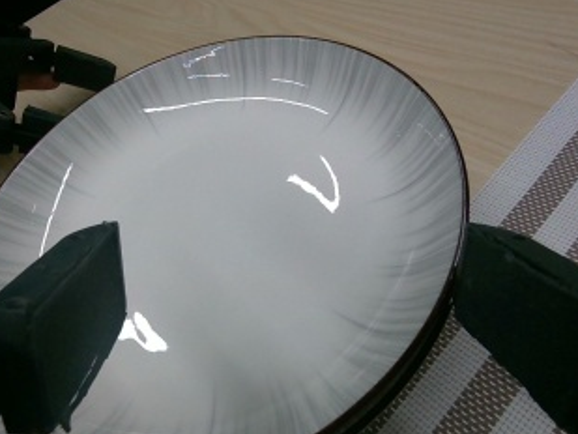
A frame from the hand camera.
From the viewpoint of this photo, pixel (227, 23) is 30.6 cm away.
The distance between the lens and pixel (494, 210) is 16.9 cm.
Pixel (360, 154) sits 17.6 cm from the camera.
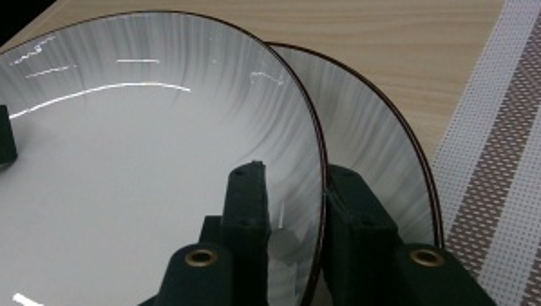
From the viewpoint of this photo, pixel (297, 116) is 11.1 cm away.
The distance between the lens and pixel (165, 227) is 15.1 cm.
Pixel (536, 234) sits 11.5 cm from the camera.
